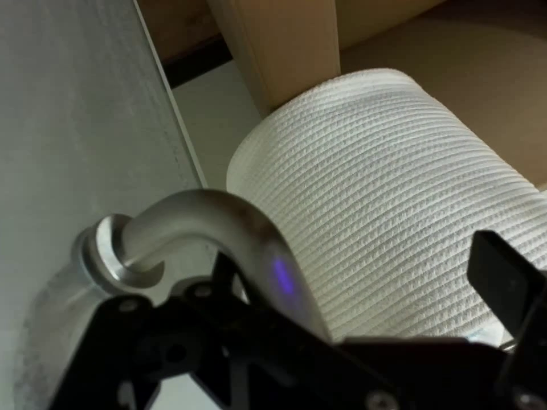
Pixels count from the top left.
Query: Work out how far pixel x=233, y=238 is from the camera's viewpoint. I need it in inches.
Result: About 5.3 in.
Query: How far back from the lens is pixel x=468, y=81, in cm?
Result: Estimated at 86.3 cm.
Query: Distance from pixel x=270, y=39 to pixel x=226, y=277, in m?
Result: Close to 0.357 m.
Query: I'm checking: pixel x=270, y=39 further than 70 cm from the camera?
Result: No
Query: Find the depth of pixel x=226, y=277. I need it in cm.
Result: 12.7 cm or so.
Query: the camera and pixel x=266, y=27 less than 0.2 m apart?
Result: No
